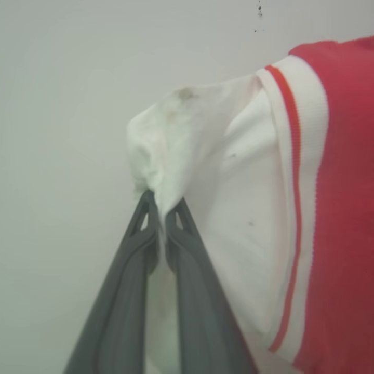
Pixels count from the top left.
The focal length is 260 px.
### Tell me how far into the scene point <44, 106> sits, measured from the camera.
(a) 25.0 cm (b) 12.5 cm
(a) 25.0 cm

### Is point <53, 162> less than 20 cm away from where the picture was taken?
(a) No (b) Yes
(a) No

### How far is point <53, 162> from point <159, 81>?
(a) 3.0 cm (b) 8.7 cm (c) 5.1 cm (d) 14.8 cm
(d) 14.8 cm

